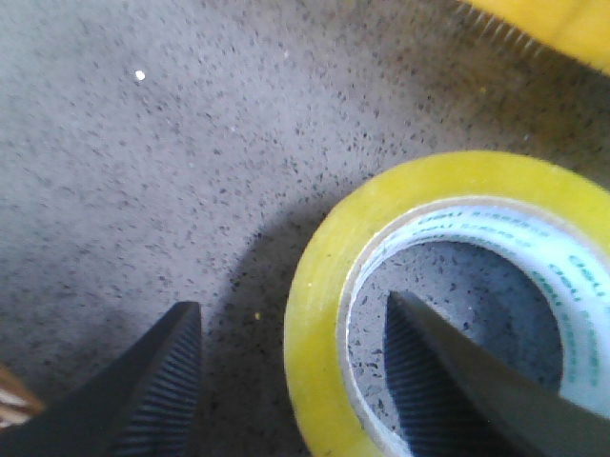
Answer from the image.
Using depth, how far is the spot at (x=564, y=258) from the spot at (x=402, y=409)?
82 mm

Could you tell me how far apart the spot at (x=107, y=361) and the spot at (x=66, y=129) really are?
111 mm

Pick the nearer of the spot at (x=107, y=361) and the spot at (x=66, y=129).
The spot at (x=107, y=361)

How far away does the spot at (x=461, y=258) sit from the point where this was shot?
184 mm

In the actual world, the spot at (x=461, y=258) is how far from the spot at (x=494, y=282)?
14 mm

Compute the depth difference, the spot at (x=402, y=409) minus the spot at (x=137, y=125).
-118 mm

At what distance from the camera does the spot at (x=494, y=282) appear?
179 mm

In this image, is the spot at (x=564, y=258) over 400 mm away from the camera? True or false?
False

